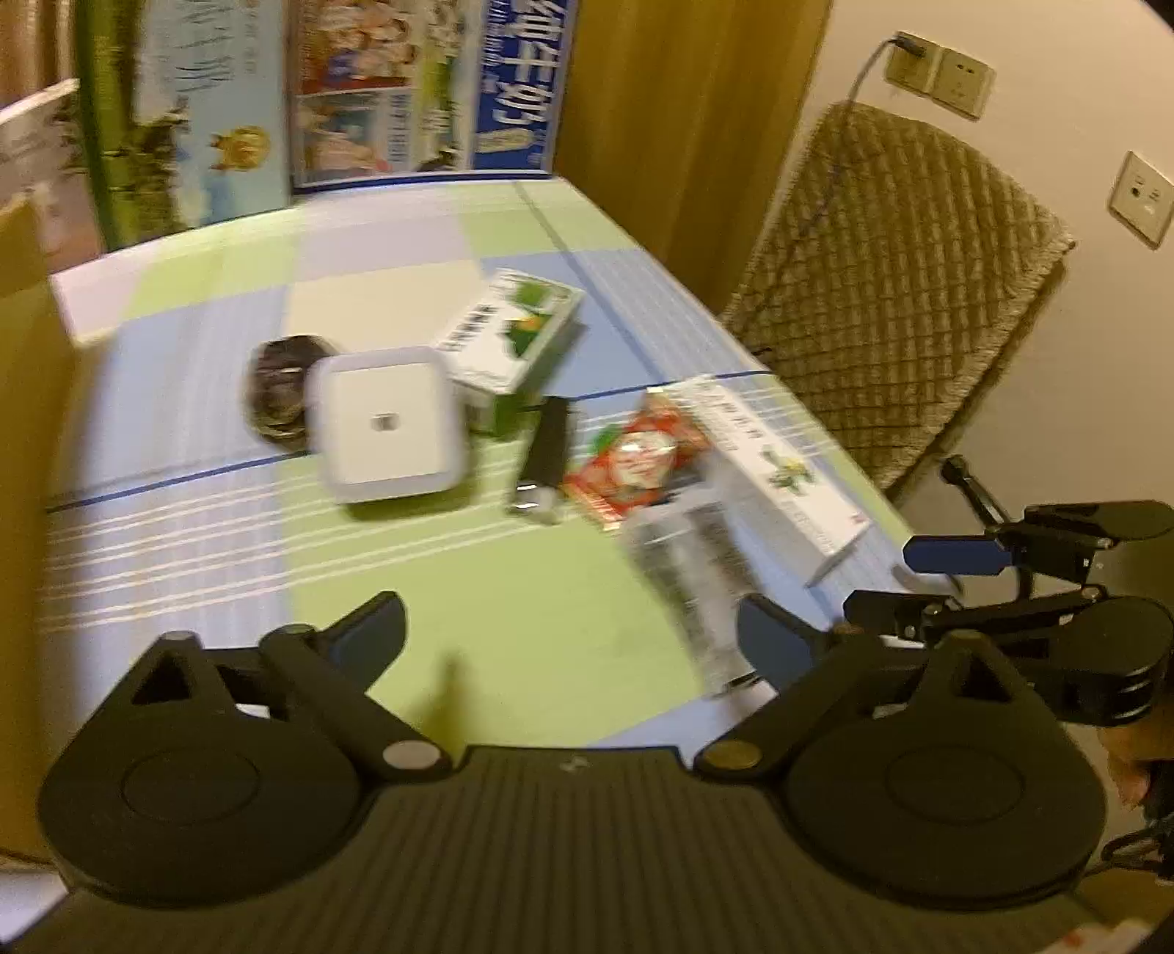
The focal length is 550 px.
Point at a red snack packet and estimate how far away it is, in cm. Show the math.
Location: (625, 478)
Opposite edges: (589, 513), (683, 414)
Apparent size = sqrt((683 - 589)^2 + (513 - 414)^2) = 137 px
Physical size ≈ 6.4 cm
Distance = focal length * physical size / apparent size = 550 * 6.4 / 137 = 25.7 cm
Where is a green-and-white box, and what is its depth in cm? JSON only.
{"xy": [511, 336], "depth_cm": 28.7}
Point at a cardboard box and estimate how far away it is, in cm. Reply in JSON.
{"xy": [800, 514], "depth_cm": 23.7}
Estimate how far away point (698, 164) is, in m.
0.736
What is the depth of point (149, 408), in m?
0.250
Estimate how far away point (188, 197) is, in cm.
37.0
